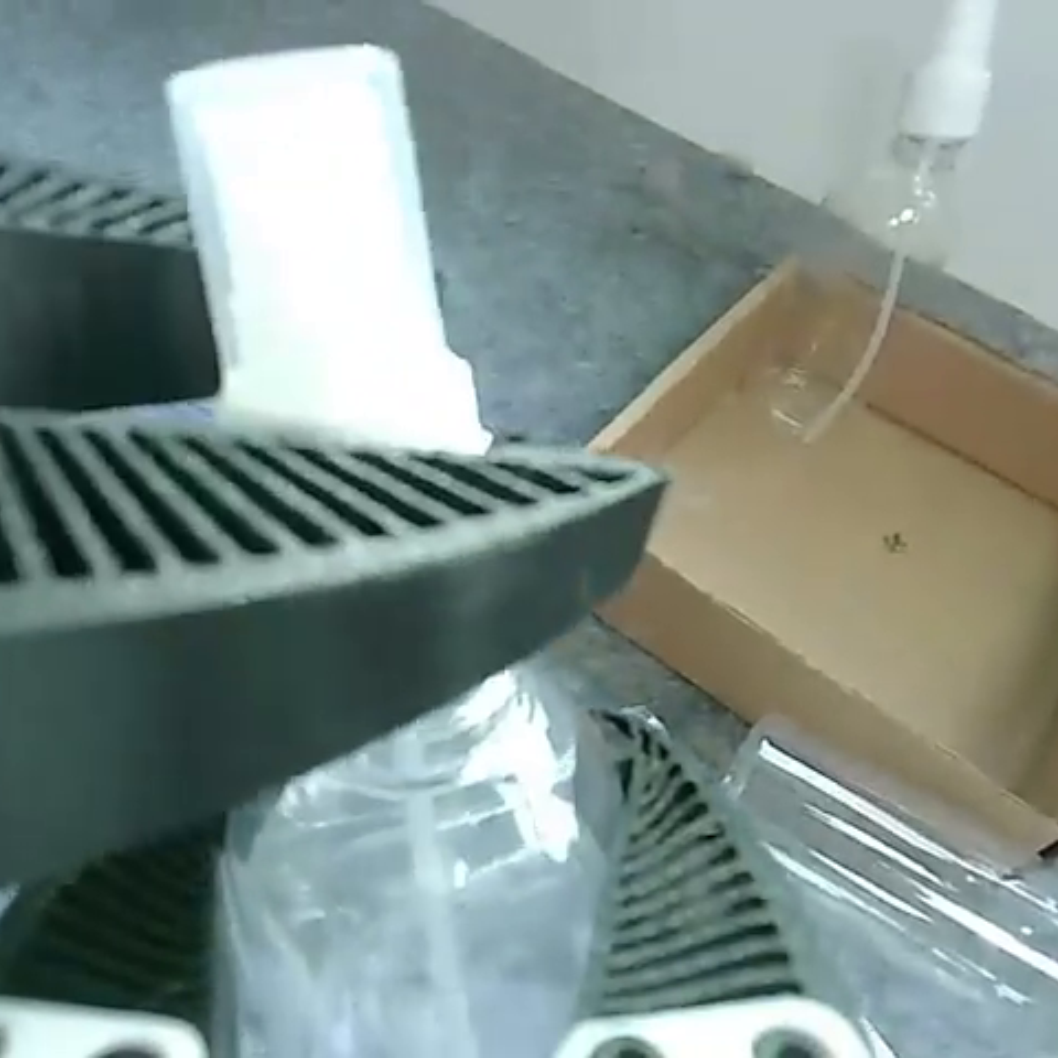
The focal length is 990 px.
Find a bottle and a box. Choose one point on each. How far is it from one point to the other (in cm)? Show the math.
Bottle: at (898, 203), depth ≈ 29.6 cm
Box: at (911, 583), depth ≈ 31.7 cm
Offset in the image plane ≈ 11.4 cm
Depth offset = 31.7 − 29.6 = 2.1 cm
Total distance = √(offset in the image plane² + depth offset²) = √(11.4² + 2.1²) = 11.6 cm
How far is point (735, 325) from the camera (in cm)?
33.0
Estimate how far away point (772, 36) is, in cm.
43.3
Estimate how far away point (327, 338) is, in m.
0.082
